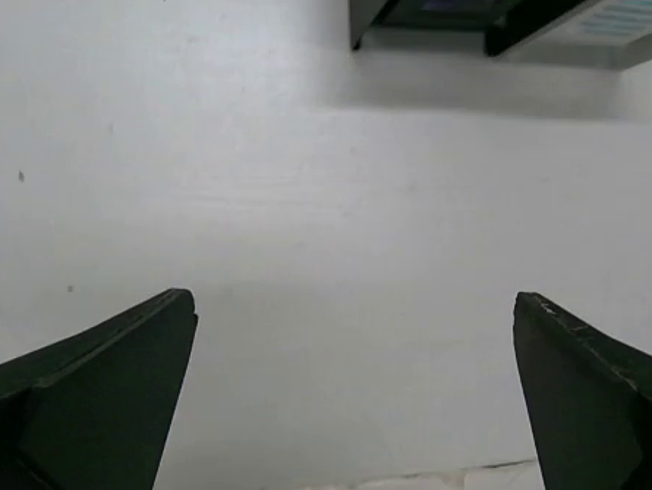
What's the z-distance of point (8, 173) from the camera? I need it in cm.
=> 35.3 cm.
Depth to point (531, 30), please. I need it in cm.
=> 35.3 cm.
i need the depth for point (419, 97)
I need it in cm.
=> 39.6 cm.
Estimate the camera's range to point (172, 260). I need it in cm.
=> 37.0 cm.
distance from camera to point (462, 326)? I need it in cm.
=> 40.6 cm.
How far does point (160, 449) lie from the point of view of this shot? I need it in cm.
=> 13.3 cm.
